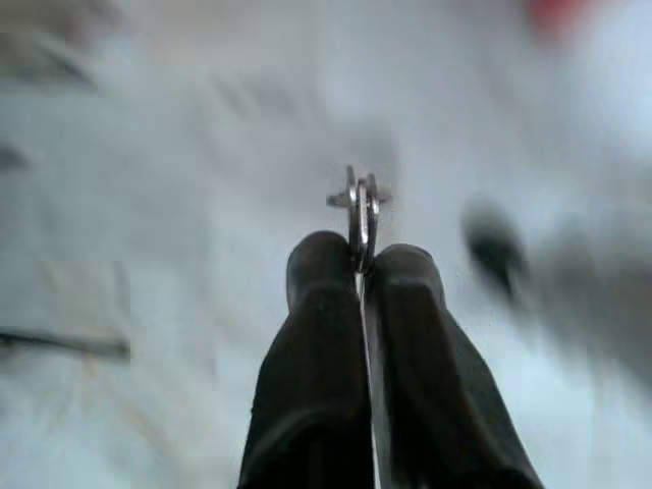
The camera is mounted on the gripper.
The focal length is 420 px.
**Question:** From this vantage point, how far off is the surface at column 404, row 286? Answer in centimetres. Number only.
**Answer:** 7.5

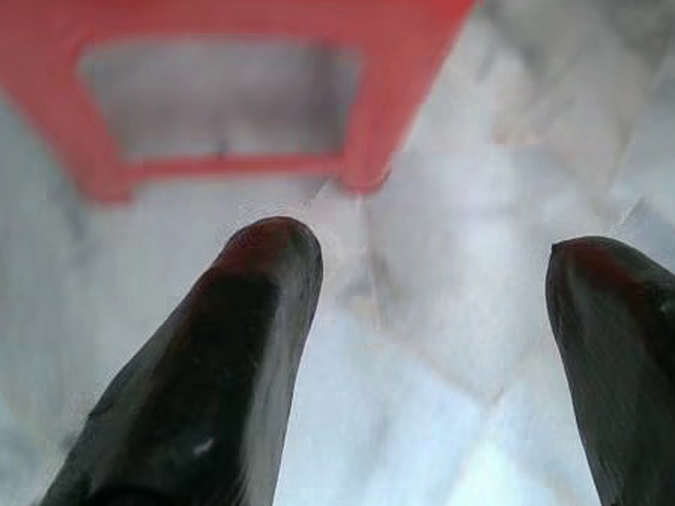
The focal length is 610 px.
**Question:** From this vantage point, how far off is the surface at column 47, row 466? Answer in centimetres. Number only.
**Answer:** 66.7

